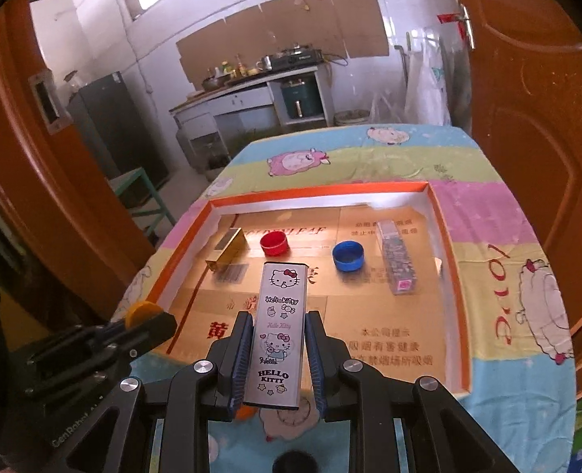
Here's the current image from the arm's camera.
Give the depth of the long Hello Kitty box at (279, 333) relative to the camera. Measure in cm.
11.2 centimeters
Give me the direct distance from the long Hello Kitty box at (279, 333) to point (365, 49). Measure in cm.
211.2 centimeters
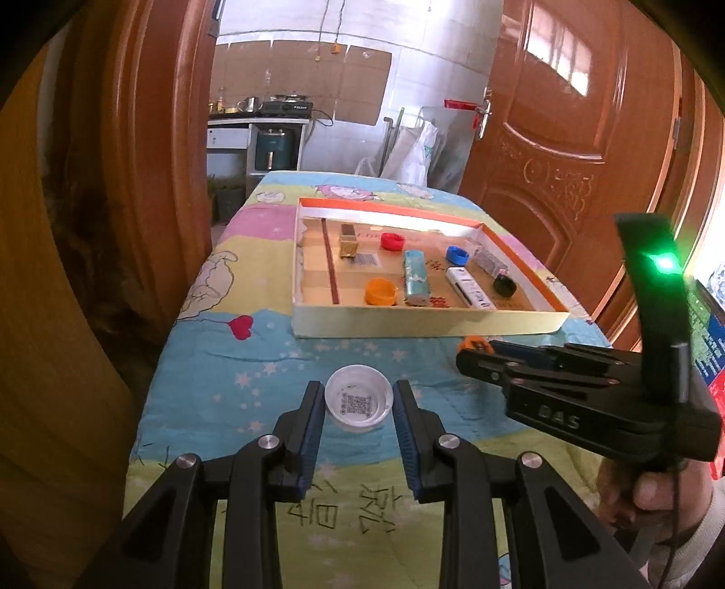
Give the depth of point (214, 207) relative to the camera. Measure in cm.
159.4 centimeters
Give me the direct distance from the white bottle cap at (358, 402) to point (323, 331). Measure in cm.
9.6 centimeters
